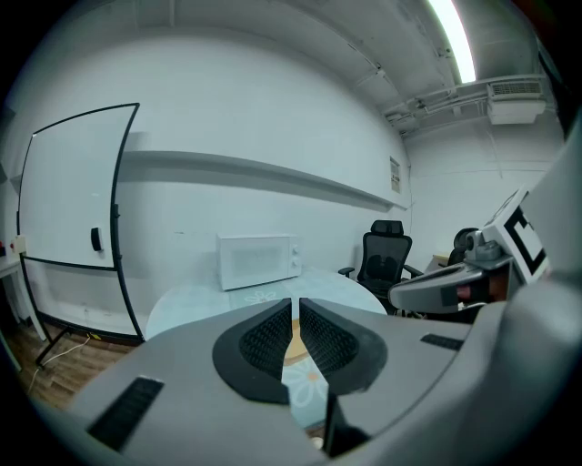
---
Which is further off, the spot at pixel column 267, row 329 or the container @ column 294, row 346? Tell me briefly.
The container @ column 294, row 346, it's more distant.

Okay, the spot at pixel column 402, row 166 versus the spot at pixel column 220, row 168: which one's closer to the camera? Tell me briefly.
the spot at pixel column 220, row 168

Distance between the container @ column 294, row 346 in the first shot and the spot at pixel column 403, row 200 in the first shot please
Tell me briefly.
Roughly 272.6 cm in a straight line.

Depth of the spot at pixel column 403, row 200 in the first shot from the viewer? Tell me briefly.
Maybe 200.0 cm.

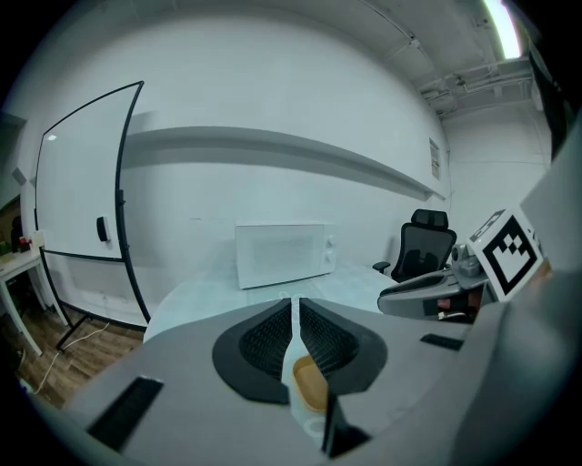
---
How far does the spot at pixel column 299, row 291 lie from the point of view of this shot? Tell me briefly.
I'd say 51.3 cm.

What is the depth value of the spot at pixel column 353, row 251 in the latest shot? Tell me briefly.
Somewhere near 112.8 cm.

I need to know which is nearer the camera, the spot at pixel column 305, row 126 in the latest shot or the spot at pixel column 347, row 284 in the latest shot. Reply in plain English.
The spot at pixel column 347, row 284 in the latest shot, by the look of it.

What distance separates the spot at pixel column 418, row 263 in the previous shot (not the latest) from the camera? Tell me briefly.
About 201.7 cm from the camera.

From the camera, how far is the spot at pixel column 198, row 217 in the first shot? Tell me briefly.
82.1 cm, roughly.

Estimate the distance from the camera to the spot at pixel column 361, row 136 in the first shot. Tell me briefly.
Its depth is about 133.5 cm.

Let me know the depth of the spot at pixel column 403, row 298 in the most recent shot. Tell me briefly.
Depth: 12.4 cm.

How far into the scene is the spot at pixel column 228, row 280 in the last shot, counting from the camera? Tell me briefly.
54.6 cm.

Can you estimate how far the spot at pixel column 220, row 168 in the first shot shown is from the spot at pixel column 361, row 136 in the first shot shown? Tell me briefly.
Roughly 157.5 cm in a straight line.

